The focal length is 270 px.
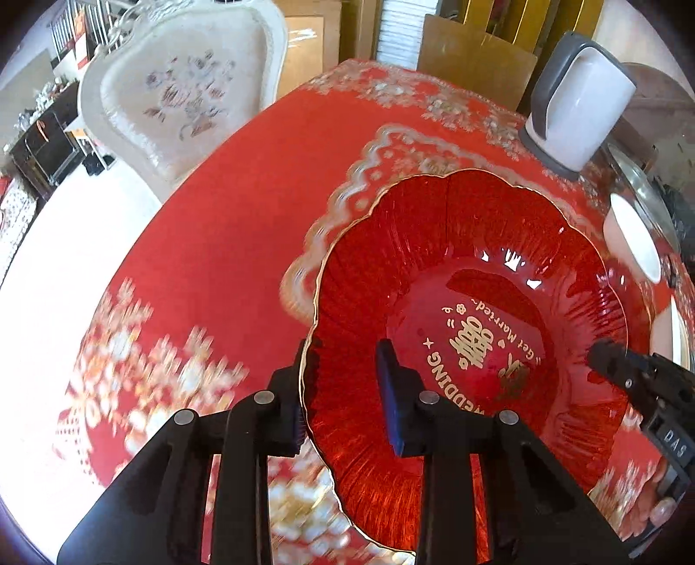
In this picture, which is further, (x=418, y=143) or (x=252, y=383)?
(x=418, y=143)

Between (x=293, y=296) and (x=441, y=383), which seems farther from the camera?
(x=293, y=296)

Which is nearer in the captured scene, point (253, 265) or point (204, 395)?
point (204, 395)

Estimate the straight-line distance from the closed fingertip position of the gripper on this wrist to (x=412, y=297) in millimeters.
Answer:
53

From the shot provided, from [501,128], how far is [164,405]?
572 mm

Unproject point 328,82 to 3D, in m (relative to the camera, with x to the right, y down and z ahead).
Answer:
(-0.027, -0.348, 0.365)

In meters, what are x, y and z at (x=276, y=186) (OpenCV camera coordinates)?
(-0.067, -0.097, 0.245)

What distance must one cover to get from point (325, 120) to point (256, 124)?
92 millimetres

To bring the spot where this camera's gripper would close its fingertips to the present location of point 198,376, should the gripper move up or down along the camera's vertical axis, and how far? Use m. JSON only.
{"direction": "down", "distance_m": 0.032}

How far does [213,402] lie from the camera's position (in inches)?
6.25

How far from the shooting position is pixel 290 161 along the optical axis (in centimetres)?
26.2

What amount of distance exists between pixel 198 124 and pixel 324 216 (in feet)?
1.656

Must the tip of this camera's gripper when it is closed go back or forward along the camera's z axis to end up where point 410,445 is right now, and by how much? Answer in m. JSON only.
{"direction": "back", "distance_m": 0.068}

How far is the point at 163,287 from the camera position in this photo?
0.634 feet

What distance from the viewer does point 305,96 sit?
0.336 meters

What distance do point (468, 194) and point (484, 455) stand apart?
0.465 feet

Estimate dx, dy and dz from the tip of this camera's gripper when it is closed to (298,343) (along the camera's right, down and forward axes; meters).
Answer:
(-0.032, 0.006, 0.052)

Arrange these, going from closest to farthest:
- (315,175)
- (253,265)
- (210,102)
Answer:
(253,265), (315,175), (210,102)

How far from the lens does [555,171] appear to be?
0.306 m

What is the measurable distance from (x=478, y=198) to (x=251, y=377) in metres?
0.192

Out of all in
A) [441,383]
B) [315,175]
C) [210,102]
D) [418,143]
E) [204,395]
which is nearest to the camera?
[441,383]

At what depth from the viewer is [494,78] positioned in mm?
580

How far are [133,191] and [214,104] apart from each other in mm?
278

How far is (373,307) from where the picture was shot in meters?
0.140

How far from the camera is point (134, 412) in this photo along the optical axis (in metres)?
0.145

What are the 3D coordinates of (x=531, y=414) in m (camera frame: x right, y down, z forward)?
(0.118, 0.082, 0.124)

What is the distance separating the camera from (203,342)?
0.580 ft
